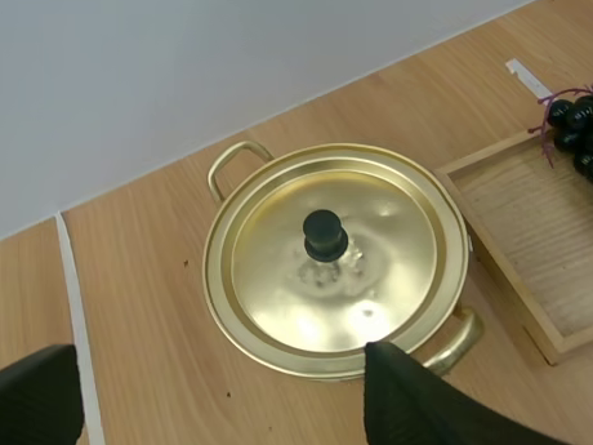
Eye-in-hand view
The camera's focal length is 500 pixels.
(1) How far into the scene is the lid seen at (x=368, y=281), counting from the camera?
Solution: 30.6 cm
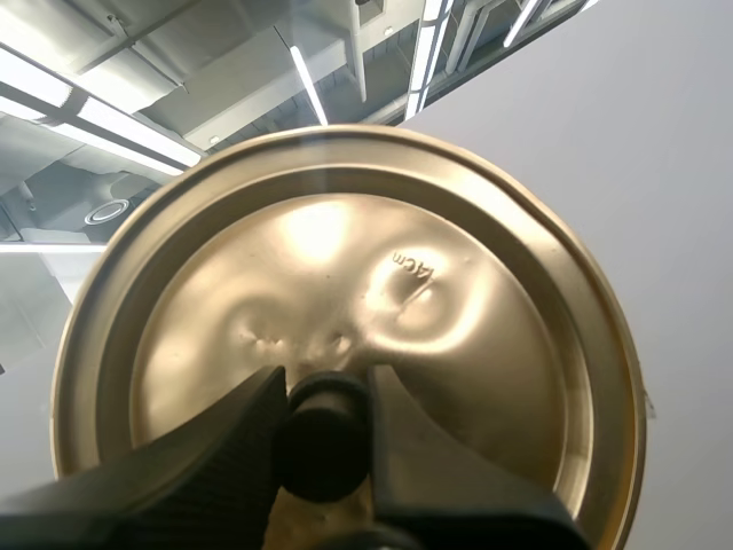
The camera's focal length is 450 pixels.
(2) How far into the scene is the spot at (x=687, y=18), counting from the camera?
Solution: 44.1 cm
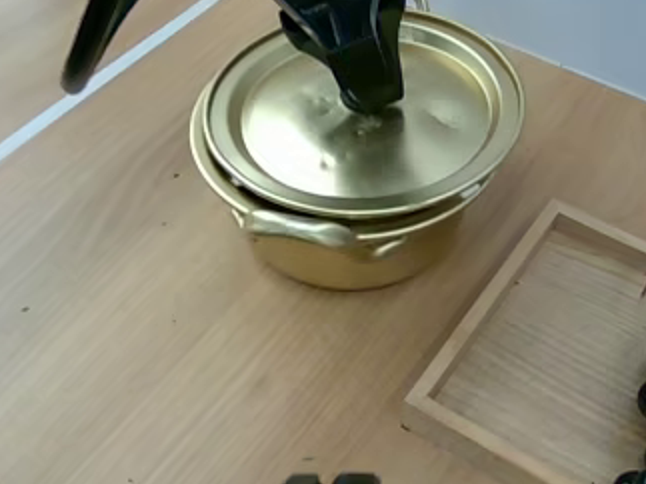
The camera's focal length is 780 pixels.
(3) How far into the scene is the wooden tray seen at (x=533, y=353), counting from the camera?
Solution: 39.0 cm
